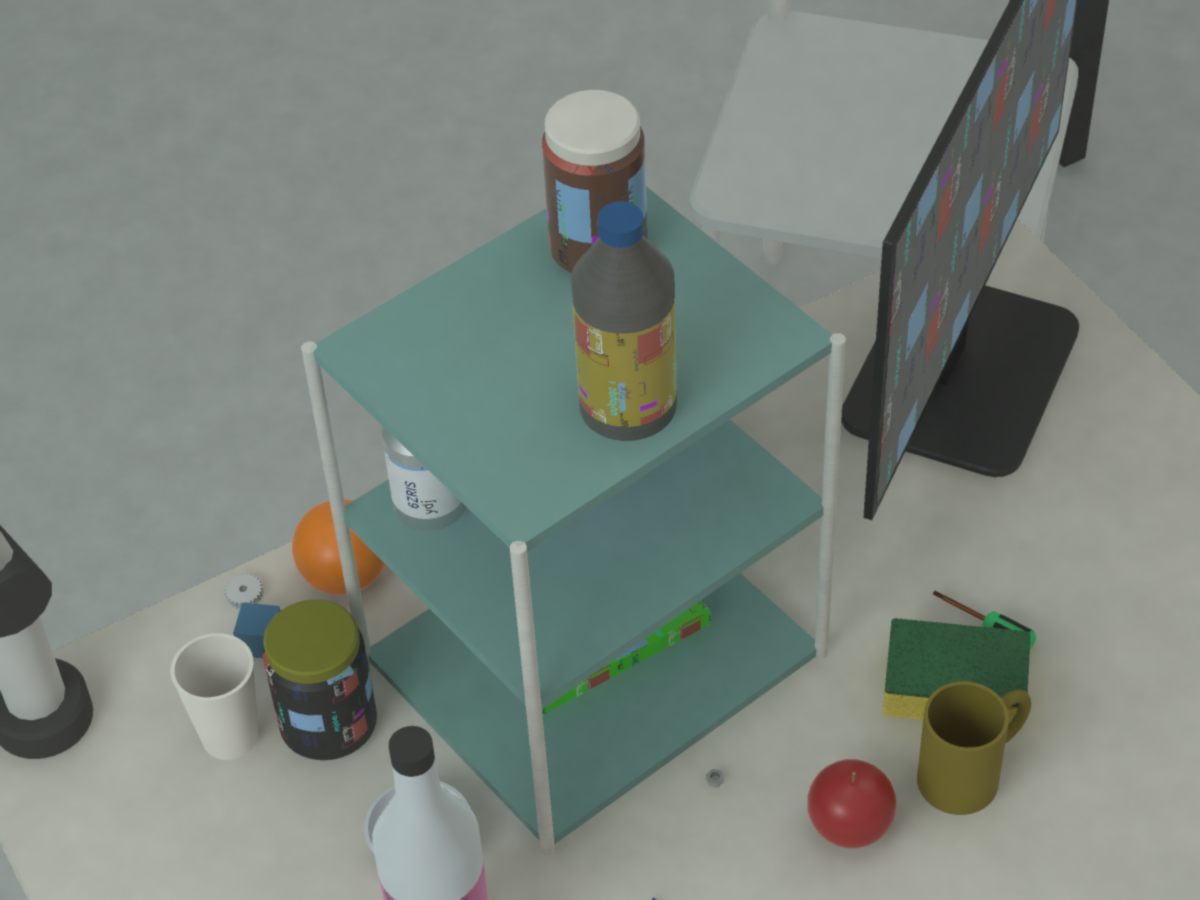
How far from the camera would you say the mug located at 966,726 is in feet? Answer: 6
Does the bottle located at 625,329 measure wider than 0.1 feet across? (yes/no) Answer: yes
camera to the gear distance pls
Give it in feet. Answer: 7
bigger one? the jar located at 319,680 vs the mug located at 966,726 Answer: jar
